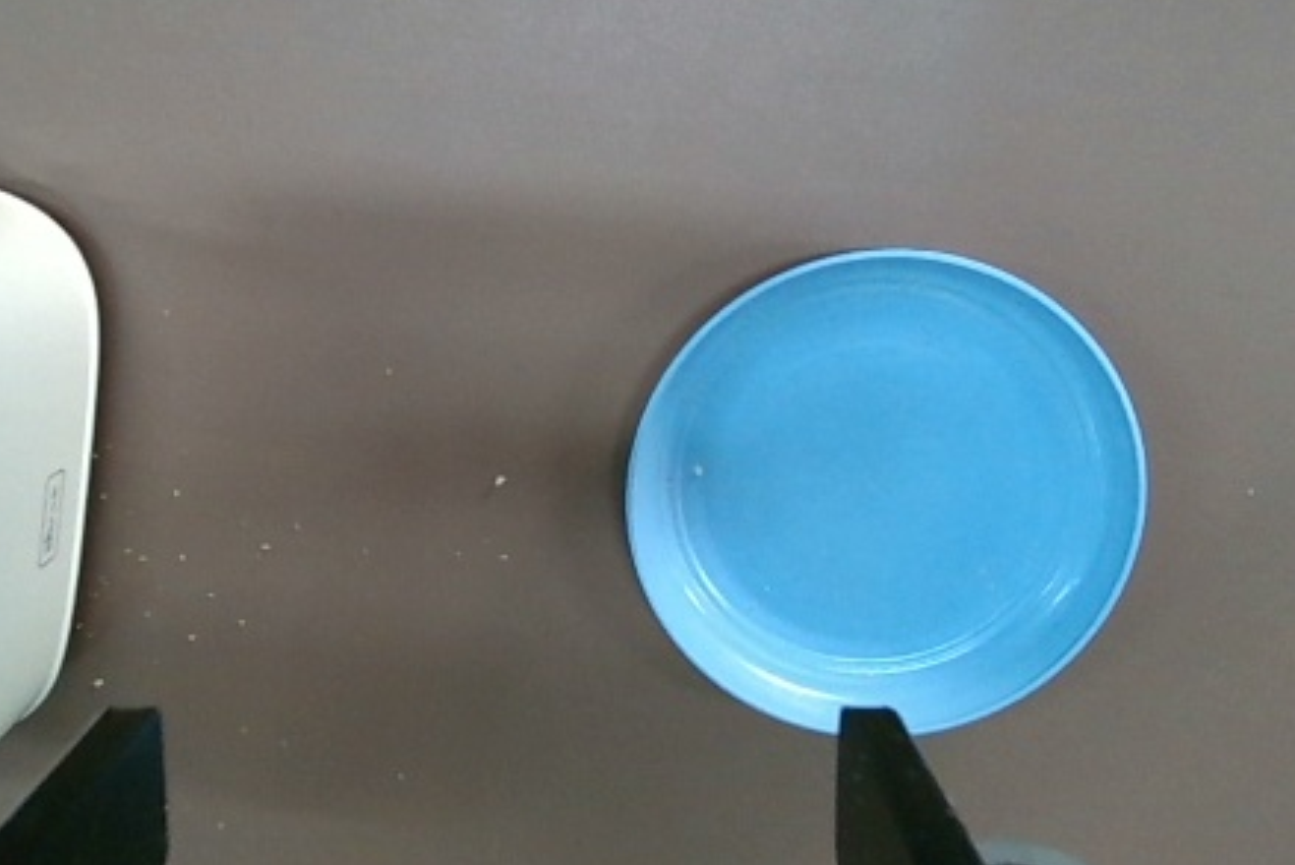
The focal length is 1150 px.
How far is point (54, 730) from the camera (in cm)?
49.7
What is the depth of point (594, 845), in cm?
50.0
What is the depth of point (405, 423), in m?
0.466
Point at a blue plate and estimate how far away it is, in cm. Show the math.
Position in the image: (883, 491)
Edge pixels: (629, 491), (1146, 491)
Span in the image = 1146 − 629 = 517 px
Actual span ≈ 19.8 cm
Depth = focal length × actual span / span in the image = 1150 × 19.8 / 517 = 44.0 cm
